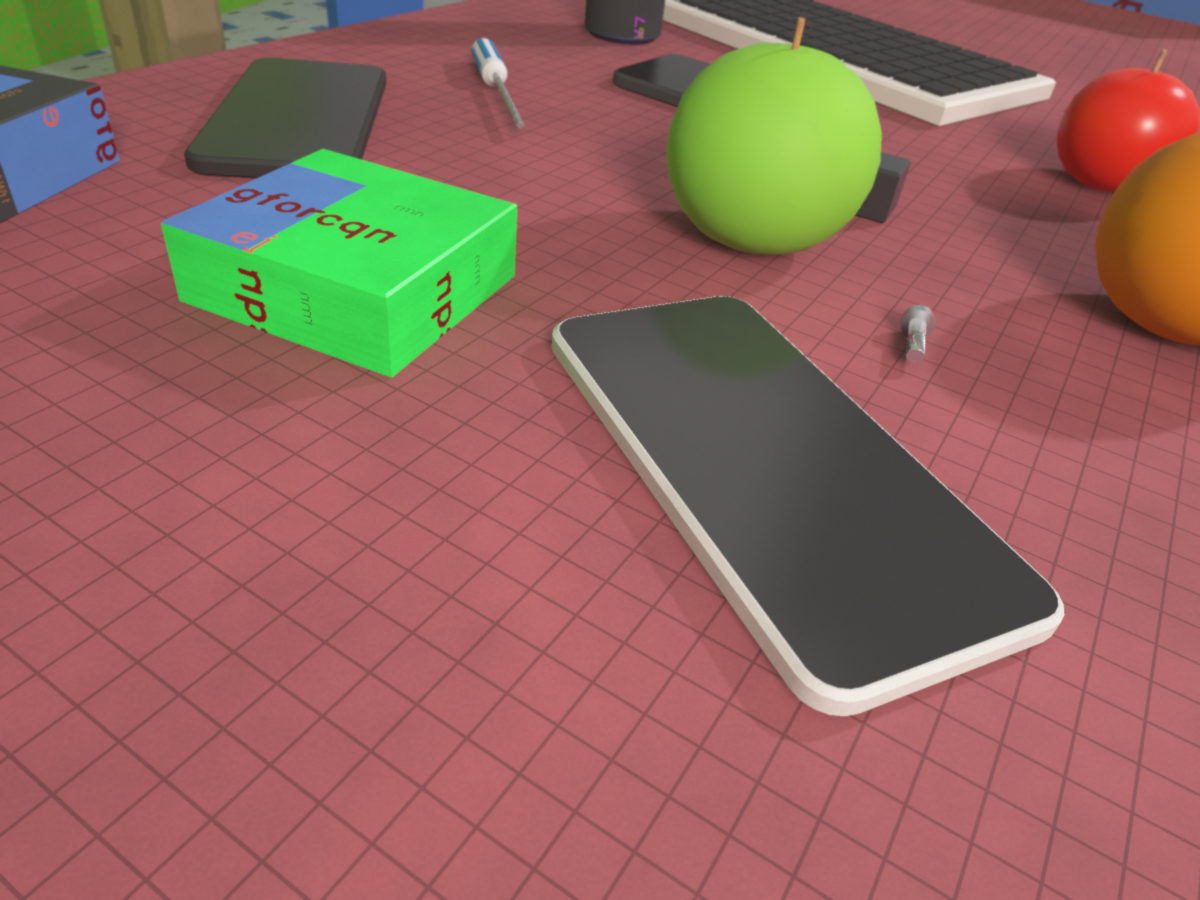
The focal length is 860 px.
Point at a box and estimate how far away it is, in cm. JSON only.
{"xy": [344, 257], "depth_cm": 25.2}
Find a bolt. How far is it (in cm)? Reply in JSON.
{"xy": [917, 331], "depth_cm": 29.3}
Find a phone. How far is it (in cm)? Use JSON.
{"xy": [803, 505], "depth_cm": 21.7}
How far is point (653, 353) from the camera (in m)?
0.27
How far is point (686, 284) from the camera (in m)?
0.32
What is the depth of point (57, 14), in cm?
294.9
